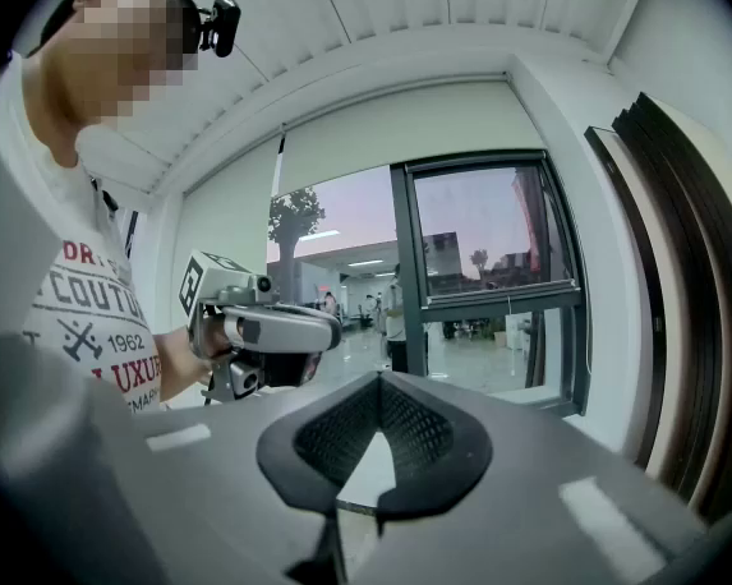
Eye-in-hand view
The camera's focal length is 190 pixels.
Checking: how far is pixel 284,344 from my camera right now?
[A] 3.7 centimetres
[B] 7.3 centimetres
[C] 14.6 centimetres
C
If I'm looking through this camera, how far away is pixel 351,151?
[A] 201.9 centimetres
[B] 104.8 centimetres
B
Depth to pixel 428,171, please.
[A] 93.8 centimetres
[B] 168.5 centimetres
A
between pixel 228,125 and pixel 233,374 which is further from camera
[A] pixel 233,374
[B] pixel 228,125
B
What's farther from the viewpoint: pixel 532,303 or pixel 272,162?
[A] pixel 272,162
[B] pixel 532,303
A
